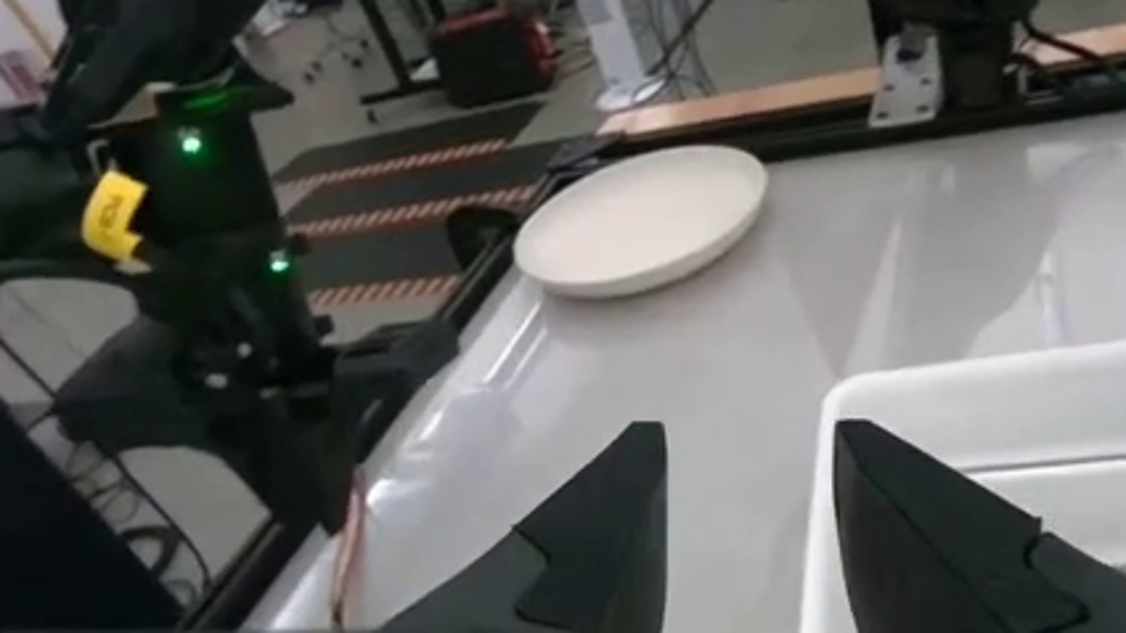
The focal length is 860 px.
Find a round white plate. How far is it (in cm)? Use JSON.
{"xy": [647, 221], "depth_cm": 66.6}
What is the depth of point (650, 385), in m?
0.519
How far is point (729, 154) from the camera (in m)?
0.691
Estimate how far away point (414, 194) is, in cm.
345.8
